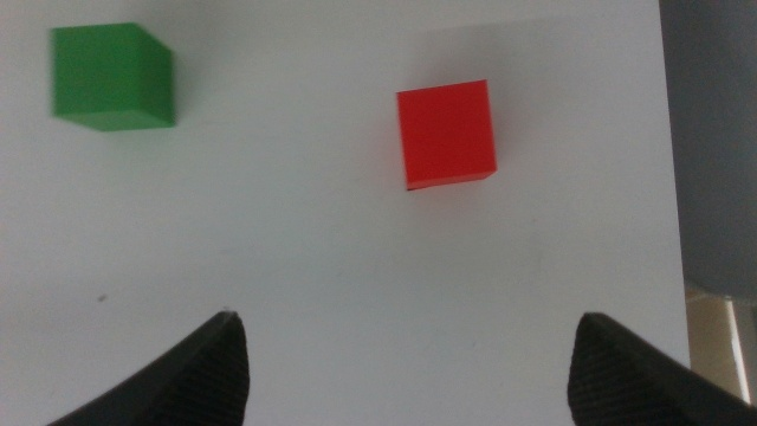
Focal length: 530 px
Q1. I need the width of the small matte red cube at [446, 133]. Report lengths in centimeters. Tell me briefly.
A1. Around 5.0 centimetres across.

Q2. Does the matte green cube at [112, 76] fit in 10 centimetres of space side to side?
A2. yes

